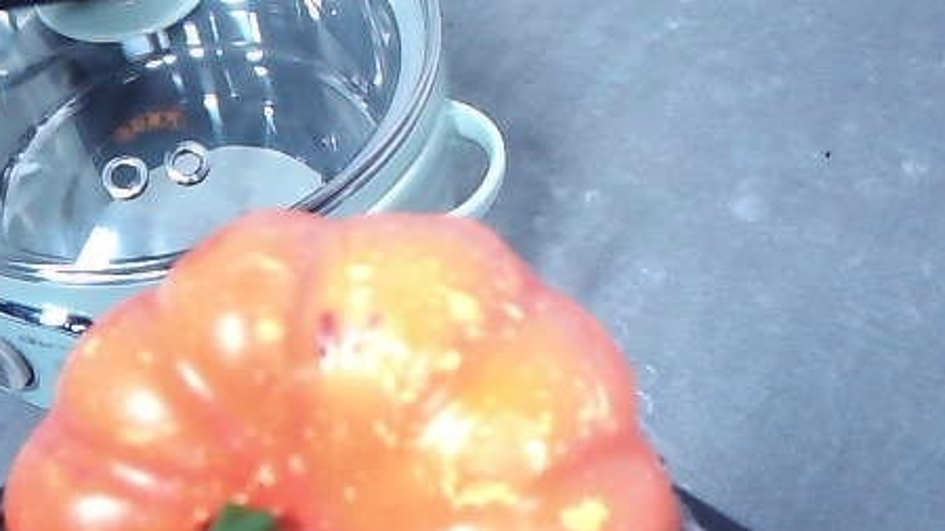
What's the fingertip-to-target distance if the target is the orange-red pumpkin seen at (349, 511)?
36mm
